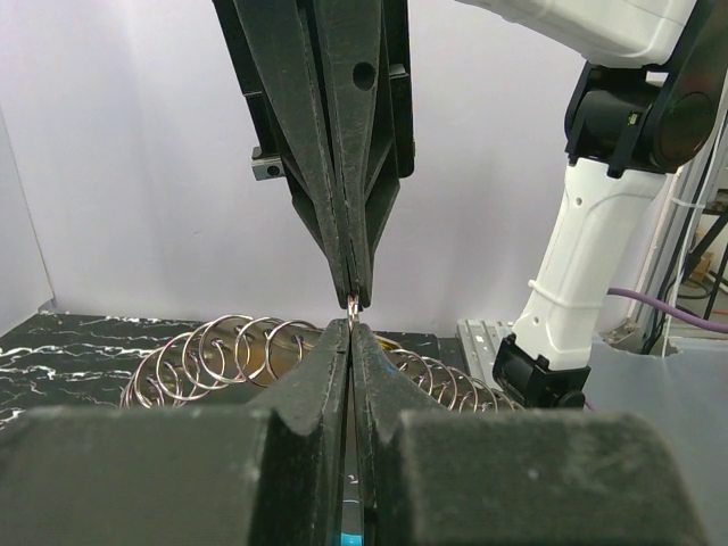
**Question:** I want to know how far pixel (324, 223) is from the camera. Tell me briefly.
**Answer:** About 0.159 metres from the camera.

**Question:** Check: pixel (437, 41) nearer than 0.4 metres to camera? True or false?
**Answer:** false

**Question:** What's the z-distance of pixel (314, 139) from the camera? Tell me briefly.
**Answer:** Around 0.158 metres.

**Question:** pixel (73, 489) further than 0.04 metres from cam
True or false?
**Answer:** false

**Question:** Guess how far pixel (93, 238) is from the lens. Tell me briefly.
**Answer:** Looks like 0.749 metres.

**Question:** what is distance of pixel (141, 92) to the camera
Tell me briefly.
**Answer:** Close to 0.632 metres.

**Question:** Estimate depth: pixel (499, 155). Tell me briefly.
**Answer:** About 0.652 metres from the camera.

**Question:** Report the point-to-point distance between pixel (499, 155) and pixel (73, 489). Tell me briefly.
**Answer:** It's about 0.691 metres.

